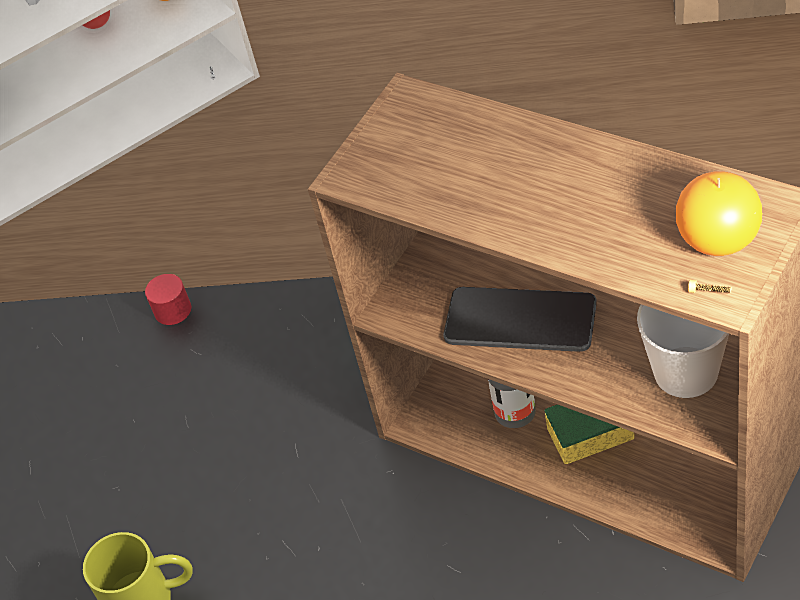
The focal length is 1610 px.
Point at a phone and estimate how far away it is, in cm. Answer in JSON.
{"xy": [520, 319], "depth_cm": 171.0}
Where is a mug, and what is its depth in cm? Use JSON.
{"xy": [126, 565], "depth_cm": 183.8}
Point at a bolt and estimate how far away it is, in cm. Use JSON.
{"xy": [703, 287], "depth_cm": 142.9}
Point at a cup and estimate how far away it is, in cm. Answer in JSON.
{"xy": [681, 366], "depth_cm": 156.8}
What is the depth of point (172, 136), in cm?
343.7
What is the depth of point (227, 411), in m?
1.983
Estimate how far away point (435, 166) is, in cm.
158.5
